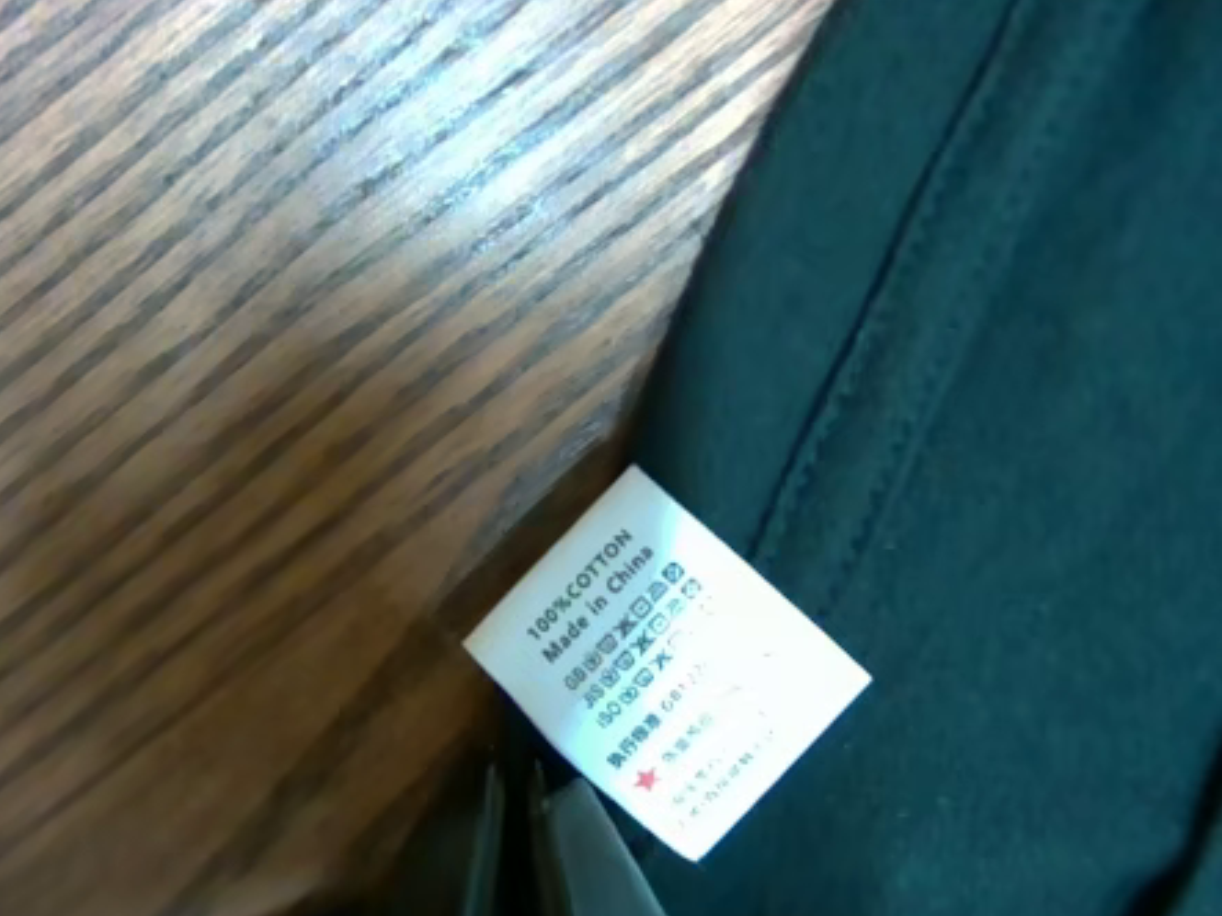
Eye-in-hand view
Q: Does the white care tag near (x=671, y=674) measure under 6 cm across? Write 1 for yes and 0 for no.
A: 1
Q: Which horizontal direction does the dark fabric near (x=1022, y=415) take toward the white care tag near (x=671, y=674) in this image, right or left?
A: left
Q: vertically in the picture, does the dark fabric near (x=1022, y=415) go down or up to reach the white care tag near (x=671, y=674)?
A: down
